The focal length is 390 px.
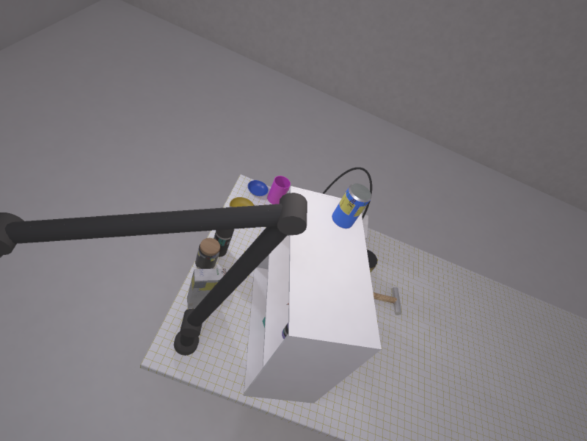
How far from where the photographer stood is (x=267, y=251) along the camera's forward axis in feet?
2.569

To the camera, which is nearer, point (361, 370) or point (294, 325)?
point (294, 325)

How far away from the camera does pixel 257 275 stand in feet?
4.639

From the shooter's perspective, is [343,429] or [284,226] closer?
[284,226]

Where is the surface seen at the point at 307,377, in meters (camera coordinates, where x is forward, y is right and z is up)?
(1.023, 0.038, -0.412)

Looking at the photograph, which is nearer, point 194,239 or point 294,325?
point 294,325

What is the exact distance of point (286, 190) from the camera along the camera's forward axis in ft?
5.313

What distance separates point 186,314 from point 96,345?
3.788 ft

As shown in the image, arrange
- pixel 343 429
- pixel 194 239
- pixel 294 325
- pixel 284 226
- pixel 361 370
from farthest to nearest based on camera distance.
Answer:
pixel 194 239
pixel 361 370
pixel 343 429
pixel 294 325
pixel 284 226

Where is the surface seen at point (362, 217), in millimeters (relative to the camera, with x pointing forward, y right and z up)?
(1562, 278, 13)

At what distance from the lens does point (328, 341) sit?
2.796 ft

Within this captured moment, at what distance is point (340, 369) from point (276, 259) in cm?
38.5

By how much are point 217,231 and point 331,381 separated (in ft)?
1.979

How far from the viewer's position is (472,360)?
149.3cm

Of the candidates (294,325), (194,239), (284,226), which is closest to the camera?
(284,226)

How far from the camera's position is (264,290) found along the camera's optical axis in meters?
1.382

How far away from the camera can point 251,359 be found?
121.2cm

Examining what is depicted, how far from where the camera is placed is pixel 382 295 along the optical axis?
1517 mm

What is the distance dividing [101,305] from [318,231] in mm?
1531

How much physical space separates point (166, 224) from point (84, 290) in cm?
166.8

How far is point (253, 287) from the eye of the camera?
4.519 feet

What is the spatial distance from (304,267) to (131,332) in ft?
4.736

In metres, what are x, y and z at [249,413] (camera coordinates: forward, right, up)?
(1.956, -0.219, -0.967)
